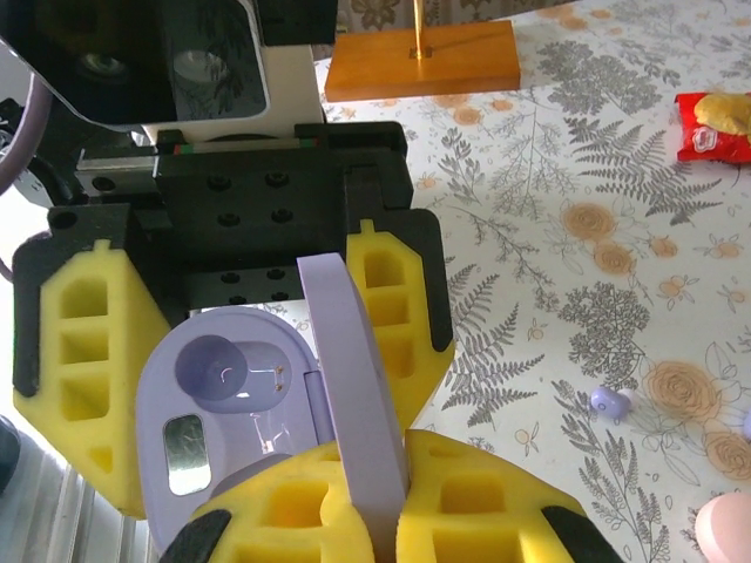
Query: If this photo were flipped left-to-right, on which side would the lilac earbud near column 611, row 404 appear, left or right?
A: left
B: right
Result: A: left
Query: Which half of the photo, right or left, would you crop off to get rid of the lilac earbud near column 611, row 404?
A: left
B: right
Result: B: right
